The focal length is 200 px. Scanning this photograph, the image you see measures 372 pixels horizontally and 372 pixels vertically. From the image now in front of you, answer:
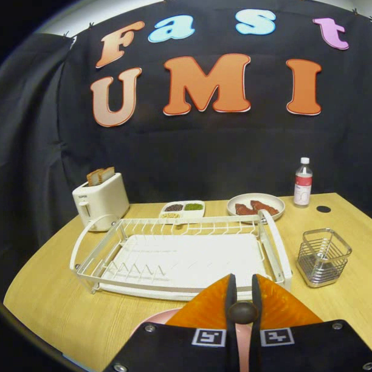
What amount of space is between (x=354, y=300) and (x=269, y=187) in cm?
62.9

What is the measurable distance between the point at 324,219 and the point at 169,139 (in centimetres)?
66.6

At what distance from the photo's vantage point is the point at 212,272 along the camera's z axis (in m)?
0.375

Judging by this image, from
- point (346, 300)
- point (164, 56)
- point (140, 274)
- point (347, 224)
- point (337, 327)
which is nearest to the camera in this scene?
point (337, 327)

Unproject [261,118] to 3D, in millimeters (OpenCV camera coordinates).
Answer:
(273, -303, 688)

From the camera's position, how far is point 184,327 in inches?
2.60

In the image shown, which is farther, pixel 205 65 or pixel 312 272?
pixel 205 65

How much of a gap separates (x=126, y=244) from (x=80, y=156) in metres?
0.651

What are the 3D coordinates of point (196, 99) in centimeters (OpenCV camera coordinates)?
(2.0, -37.9, 70.5)

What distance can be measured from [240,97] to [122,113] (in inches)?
19.25

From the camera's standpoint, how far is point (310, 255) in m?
0.295

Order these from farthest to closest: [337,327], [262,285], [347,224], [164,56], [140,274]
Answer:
1. [164,56]
2. [347,224]
3. [140,274]
4. [262,285]
5. [337,327]

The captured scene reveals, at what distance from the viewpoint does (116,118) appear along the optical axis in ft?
2.607

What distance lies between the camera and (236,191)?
811 mm

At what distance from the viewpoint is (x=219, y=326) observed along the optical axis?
7.1cm

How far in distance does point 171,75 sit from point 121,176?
0.485m

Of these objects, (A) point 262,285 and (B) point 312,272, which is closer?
(A) point 262,285

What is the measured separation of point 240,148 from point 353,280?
64.4 centimetres

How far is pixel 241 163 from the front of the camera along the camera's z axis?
2.517ft

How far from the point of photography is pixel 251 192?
2.626 feet

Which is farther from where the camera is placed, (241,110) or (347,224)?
(241,110)

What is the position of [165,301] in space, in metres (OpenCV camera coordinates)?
(-0.055, 0.241, 0.312)

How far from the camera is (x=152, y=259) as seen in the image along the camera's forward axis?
0.442 metres
